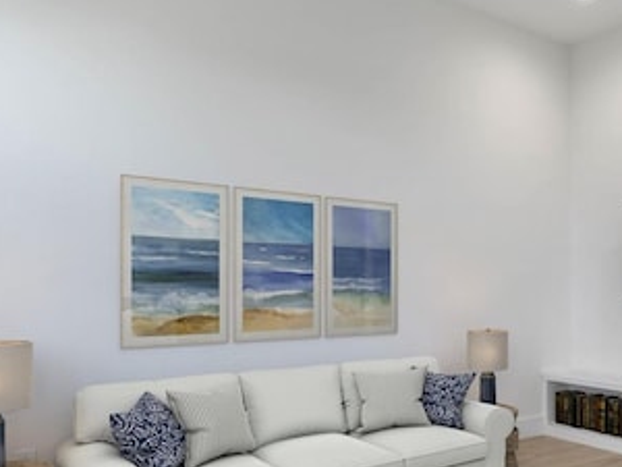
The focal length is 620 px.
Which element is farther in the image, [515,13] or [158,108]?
[515,13]

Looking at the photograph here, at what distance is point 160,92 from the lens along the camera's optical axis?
148 inches

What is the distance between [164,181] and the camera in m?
3.71

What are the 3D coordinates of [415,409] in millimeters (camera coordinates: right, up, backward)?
(655, -1096, -3728)

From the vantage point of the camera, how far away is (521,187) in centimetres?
506

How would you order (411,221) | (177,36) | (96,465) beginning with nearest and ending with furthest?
(96,465)
(177,36)
(411,221)

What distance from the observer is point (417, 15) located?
15.4 ft

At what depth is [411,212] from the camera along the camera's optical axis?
4.53m

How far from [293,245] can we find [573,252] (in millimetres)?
2712

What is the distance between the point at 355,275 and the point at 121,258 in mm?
1484

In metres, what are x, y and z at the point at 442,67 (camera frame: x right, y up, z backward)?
(1.03, 1.26, -4.77)

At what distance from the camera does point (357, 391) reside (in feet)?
12.3

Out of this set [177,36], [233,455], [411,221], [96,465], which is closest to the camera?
[96,465]

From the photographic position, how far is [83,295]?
11.4ft

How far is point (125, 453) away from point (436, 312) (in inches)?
96.4

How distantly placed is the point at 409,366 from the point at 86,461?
195 cm

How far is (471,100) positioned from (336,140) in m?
1.32

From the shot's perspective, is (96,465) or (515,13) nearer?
(96,465)

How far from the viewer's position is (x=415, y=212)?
14.9 ft

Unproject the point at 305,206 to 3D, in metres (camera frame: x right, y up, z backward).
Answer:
(-0.01, 0.16, -4.11)

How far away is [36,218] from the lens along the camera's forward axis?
134 inches

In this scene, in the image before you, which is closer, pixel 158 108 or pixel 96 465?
pixel 96 465

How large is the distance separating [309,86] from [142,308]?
1764 millimetres
